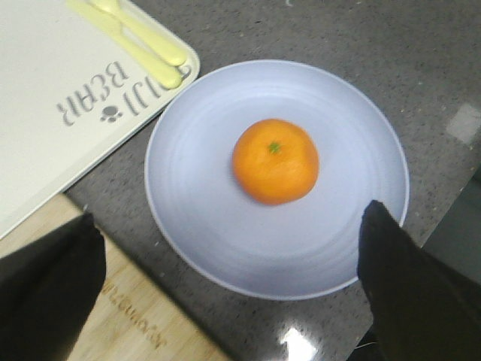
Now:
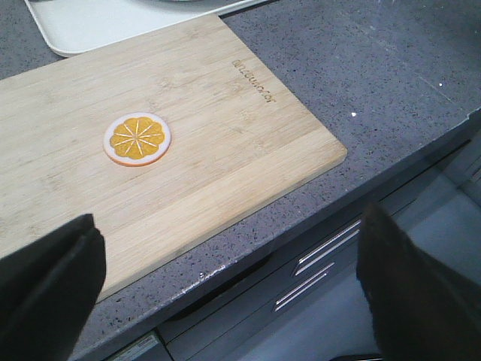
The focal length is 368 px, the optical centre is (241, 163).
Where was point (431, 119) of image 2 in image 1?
hidden
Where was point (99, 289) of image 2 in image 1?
on the gripper
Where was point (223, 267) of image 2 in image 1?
out of view
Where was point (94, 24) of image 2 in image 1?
out of view
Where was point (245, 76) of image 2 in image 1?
[119, 307]
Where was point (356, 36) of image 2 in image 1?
hidden
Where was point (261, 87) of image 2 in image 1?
[144, 322]
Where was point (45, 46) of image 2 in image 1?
out of view
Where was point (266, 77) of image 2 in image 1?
[148, 300]
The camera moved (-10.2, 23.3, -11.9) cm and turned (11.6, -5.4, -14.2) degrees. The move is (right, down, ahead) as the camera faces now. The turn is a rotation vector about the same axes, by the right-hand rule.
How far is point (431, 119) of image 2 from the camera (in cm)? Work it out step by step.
Match in image 1: hidden, so can't triangulate
Depth by eye ≈ 38.1 cm
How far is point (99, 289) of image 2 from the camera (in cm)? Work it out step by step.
Match in image 1: it moves with the camera, so can't triangulate
Depth by eye ≈ 10.0 cm
